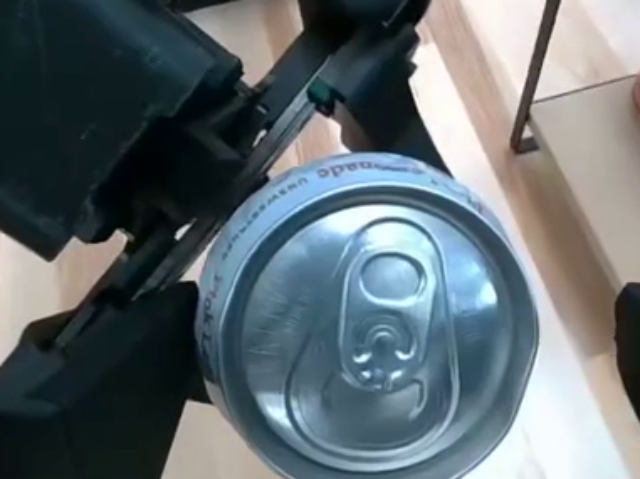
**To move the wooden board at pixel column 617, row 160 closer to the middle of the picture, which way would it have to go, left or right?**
left

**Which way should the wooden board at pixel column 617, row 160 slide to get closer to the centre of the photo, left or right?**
left

